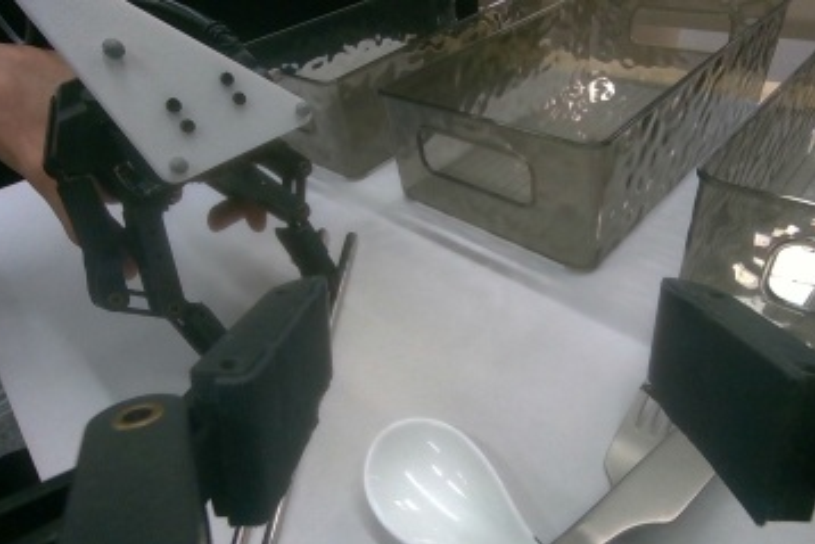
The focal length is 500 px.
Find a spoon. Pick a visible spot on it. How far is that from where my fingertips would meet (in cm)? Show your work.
Where the fingertips would meet: at (484, 302), depth ≈ 11.2 cm
Spoon: at (440, 504), depth ≈ 18.5 cm
Forward = object depth − fingertip depth = 18.5 − 11.2 = 7.3 cm
Right of the fingertips ≈ -1.1 cm
Down from the fingertips ≈ 8.0 cm
Distance = √(forward² + right² + down²) = √(7.3² + (-1.1)² + 8.0²) = 10.9 cm
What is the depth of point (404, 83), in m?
0.32
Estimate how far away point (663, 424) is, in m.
0.20
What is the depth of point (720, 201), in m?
0.19
